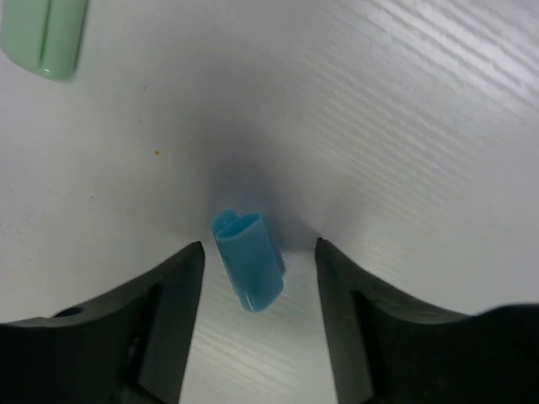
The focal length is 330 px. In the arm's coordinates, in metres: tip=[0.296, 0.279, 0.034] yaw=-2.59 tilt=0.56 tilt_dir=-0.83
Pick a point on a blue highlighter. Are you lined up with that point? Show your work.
Blue highlighter: pixel (253, 263)
Going straight down, the gripper lands at: (259, 247)
Offset right in the image ≈ 0.000 m
Offset up in the image ≈ -0.001 m
Image right, in the arm's axes = (cos(yaw), sin(yaw)) = (cos(-2.59), sin(-2.59)) = (-0.852, -0.524)
Image up, in the arm's axes = (-sin(yaw), cos(yaw)) = (0.524, -0.852)
Move = offset right * image right + offset up * image up = 0.000 * (-0.852, -0.524) + (-0.001) * (0.524, -0.852) = (-0.001, 0.001) m
New position = tip + move = (0.296, 0.279) + (-0.001, 0.001) = (0.295, 0.280) m
Distance to move = sqrt((-0.001)^2 + 0.001^2) = 0.001 m
Lined up (within 0.02 m)? 0.001 < 0.02, so yes
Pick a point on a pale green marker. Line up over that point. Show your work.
Pale green marker: pixel (40, 29)
Going straight down, the gripper lands at: (259, 247)
Offset right in the image ≈ -0.072 m
Offset up in the image ≈ 0.087 m
Image right, in the arm's axes = (cos(yaw), sin(yaw)) = (cos(-2.59), sin(-2.59)) = (-0.852, -0.524)
Image up, in the arm's axes = (-sin(yaw), cos(yaw)) = (0.524, -0.852)
Move = offset right * image right + offset up * image up = -0.072 * (-0.852, -0.524) + 0.087 * (0.524, -0.852) = (0.107, -0.036) m
New position = tip + move = (0.296, 0.279) + (0.107, -0.036) = (0.403, 0.243) m
Distance to move = sqrt(0.107^2 + (-0.036)^2) = 0.113 m
Lined up already (within 0.02 m)? 0.113 >= 0.02, so no
